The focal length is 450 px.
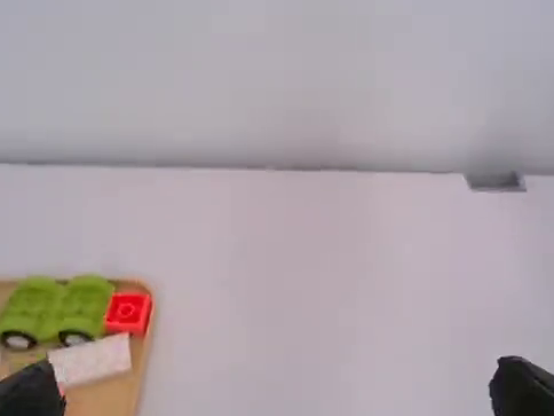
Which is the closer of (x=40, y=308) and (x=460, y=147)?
(x=40, y=308)

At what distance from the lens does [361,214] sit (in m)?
0.495

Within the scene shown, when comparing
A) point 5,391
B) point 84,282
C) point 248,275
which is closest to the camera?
point 5,391

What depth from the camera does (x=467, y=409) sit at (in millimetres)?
340

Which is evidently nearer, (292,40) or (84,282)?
(84,282)

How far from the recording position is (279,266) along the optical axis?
1.454 ft

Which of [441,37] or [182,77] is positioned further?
[182,77]

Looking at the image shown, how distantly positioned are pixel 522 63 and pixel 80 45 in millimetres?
469

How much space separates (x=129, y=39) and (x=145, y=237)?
0.210 meters

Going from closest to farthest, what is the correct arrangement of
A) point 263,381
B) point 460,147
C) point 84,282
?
point 263,381
point 84,282
point 460,147

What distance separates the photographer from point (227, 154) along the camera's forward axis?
56.7 cm

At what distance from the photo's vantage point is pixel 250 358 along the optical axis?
0.373m

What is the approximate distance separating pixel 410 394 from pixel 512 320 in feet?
0.409

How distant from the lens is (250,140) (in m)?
0.552

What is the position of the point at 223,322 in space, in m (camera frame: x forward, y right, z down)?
(0.398, -0.048, 0.103)

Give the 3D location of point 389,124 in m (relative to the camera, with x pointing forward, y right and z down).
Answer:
(0.527, 0.132, -0.098)

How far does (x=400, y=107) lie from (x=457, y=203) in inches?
5.01

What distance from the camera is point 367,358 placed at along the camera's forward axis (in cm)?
37.2

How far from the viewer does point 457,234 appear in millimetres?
473

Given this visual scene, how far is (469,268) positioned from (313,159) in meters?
0.228

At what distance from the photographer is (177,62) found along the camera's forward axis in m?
0.489

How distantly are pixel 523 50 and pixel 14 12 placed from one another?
0.526 m

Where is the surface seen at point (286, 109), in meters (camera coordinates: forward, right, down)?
(0.521, 0.011, -0.114)
